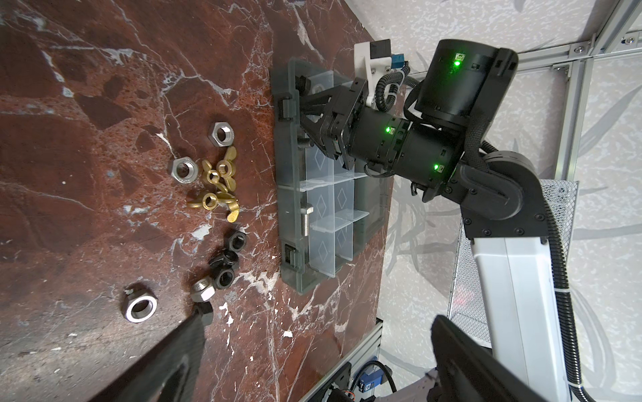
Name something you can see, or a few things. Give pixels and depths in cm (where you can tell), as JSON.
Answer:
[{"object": "clear grey organizer box", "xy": [295, 194]}, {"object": "silver screw", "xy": [305, 219], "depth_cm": 33.8}]

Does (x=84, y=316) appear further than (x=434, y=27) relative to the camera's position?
No

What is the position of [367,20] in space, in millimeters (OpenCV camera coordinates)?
(99, -344, 461)

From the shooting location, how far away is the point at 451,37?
1.687 feet

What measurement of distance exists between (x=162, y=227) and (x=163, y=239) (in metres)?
0.012

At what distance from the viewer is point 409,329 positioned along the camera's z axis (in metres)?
0.704

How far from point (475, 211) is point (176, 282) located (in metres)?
0.306

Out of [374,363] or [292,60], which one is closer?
[292,60]

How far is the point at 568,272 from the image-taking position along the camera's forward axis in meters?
0.498

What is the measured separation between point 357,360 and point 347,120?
642mm

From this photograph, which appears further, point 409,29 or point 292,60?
point 409,29

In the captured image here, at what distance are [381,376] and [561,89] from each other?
2.635ft

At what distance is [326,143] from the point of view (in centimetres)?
26.1

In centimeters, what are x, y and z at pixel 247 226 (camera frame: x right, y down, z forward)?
(-9.6, 3.3, 30.2)

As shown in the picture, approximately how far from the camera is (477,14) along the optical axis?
1.469 feet

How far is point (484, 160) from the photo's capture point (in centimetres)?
20.2

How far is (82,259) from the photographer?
0.183 metres

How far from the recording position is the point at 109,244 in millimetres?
194
